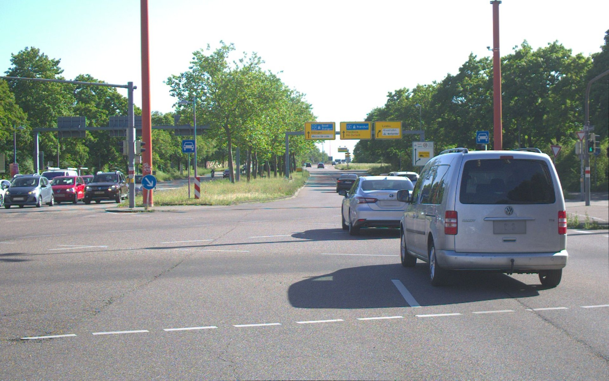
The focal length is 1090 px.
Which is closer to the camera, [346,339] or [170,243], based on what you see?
[346,339]

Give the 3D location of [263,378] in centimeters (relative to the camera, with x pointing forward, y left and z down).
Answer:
(830, 30, 145)

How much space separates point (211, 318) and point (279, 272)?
5049 mm

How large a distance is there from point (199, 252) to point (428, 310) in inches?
347

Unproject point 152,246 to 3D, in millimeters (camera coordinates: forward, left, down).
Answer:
(22191, 3063, 1221)

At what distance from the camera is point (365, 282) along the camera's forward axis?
50.5ft

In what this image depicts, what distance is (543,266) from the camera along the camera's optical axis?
1334 centimetres

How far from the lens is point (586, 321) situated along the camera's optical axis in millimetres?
11527

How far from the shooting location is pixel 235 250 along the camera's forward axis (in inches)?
830

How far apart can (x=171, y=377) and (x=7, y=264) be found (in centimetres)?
1073

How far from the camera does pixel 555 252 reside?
13458mm

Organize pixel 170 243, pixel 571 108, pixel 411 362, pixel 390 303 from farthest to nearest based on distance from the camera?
pixel 571 108 > pixel 170 243 > pixel 390 303 > pixel 411 362

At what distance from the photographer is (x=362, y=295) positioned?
543 inches

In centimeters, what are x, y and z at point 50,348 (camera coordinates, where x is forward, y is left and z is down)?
(971, 225, 144)

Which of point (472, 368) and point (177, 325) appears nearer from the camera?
point (472, 368)

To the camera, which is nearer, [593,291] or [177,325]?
[177,325]

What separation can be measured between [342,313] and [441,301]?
183 centimetres

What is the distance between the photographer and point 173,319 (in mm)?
11619

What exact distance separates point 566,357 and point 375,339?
5.99 ft

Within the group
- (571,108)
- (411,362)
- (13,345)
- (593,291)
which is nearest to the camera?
(411,362)

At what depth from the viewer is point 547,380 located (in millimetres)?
8273

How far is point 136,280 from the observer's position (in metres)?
15.4

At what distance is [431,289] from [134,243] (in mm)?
10163
